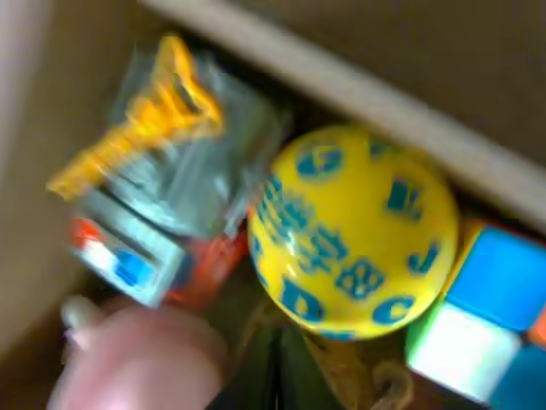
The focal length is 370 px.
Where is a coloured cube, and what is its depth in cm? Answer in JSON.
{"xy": [462, 349], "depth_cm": 10.7}
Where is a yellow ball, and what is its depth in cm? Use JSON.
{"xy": [354, 227], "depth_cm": 9.7}
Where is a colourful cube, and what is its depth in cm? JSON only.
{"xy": [511, 273], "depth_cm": 10.2}
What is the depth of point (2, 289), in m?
0.125
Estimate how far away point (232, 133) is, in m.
0.103
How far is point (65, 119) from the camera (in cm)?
10.5
